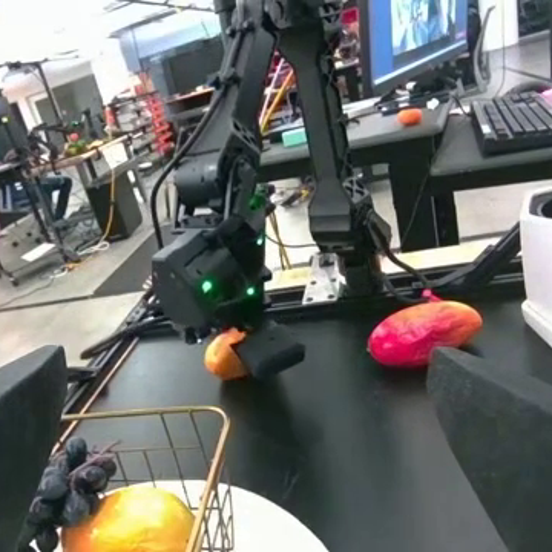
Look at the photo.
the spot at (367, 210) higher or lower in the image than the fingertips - Higher.
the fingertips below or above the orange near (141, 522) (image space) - Above.
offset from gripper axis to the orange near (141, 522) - Left: 5.7 centimetres, then down: 23.2 centimetres.
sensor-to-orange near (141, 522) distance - 35.9 centimetres.
